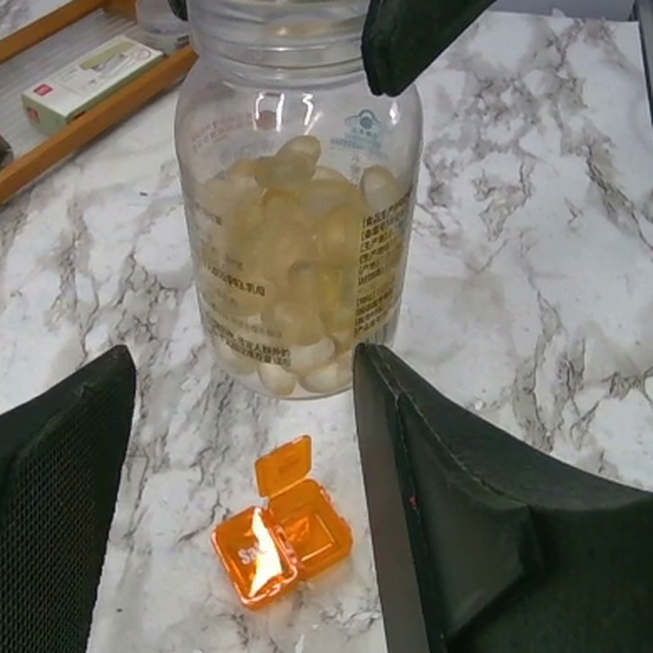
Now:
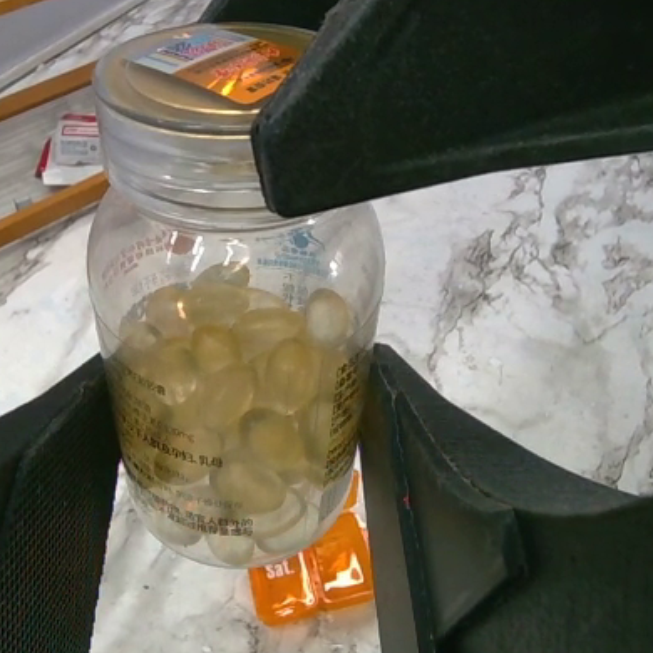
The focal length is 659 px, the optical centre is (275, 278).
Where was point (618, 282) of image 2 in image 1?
[492, 211]
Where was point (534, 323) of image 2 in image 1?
[429, 264]
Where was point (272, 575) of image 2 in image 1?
[247, 560]
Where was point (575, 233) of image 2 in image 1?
[444, 174]
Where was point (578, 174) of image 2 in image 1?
[435, 120]
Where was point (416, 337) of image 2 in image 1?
hidden
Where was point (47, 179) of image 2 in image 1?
out of view
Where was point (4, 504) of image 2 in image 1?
on the gripper
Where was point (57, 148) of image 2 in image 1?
out of view
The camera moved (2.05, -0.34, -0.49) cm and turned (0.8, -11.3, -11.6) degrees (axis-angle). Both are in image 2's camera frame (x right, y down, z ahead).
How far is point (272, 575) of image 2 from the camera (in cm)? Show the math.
In image 1: (247, 560)
Lens distortion: small
With the camera's turn undone = (247, 560) rotated by (-0.8, 11.3, 11.6) degrees = (319, 573)
Parallax in x = 319 - 272 = 47 px
Pixels from centre = 319 - 275 = 44 px
Depth = (focal length · move right - pixels from centre · move ahead) / parallax = (659 · 2.05 - 44 · (-0.49)) / 47 = (1350.95 - (-21.56)) / 47 = 1372.51 / 47 = 29.2 cm
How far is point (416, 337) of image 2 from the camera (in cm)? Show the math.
In image 1: hidden, so can't triangulate
Depth ≈ 41.1 cm
